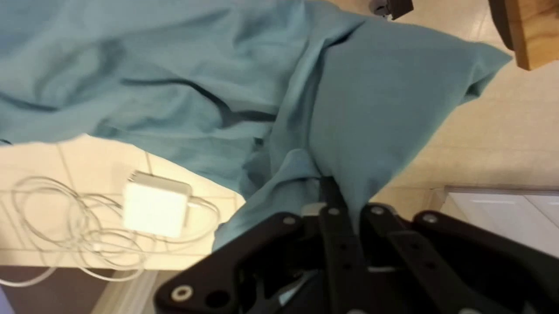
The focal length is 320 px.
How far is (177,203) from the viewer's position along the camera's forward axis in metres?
0.429

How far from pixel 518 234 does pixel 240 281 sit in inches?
61.63

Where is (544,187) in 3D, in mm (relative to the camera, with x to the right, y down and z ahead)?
(1265, 137, 1542)

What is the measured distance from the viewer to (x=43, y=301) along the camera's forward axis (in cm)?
194.3

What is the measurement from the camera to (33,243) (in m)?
0.498

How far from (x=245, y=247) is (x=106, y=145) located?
37.8cm

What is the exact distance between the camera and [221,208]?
46.2 centimetres

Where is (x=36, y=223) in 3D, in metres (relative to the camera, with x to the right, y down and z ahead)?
(-0.364, 0.097, 0.478)

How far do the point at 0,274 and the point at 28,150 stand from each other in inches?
71.52

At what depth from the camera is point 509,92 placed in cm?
130.5

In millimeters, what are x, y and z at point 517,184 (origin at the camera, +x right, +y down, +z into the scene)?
(1132, 122, 1541)

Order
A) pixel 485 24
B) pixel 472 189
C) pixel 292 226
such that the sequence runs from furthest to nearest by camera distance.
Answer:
1. pixel 472 189
2. pixel 485 24
3. pixel 292 226

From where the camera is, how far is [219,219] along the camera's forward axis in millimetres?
470

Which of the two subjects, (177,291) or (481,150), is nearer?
(177,291)

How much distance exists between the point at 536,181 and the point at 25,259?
1.906 meters

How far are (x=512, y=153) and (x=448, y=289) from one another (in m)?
1.710

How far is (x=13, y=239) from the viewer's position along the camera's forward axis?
494mm

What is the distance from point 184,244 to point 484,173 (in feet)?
4.962

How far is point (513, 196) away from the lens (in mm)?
1506

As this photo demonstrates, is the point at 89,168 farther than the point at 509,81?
No

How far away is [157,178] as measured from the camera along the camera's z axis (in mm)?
432

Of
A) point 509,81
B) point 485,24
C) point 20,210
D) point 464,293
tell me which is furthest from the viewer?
point 509,81
